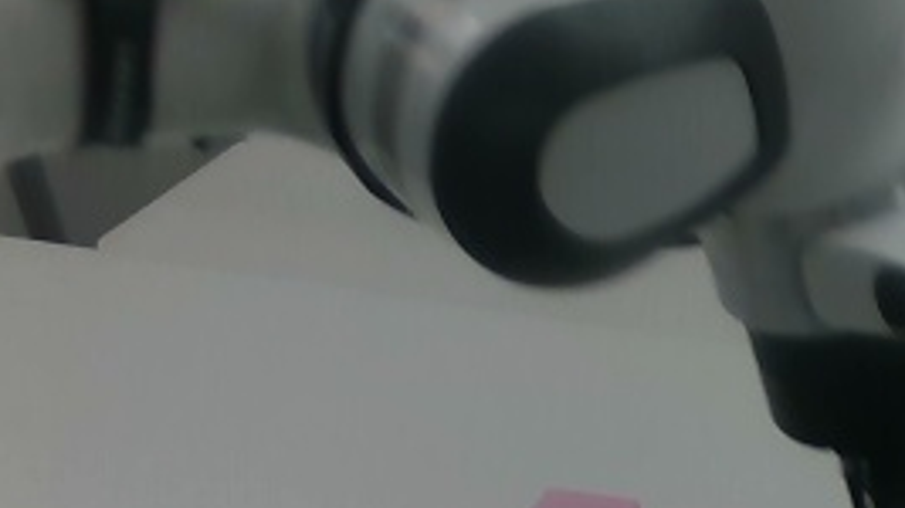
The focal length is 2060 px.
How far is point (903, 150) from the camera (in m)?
0.655
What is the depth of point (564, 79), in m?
0.576
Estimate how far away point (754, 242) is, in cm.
66.6
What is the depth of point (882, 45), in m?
0.635
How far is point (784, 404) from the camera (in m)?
0.718
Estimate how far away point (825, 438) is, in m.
0.716
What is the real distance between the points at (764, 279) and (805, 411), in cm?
5.9
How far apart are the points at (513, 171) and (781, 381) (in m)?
0.161
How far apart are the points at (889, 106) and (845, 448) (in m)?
0.127
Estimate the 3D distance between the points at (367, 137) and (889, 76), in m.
0.163
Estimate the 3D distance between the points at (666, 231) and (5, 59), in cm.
19.7
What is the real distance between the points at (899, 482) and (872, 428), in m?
0.026
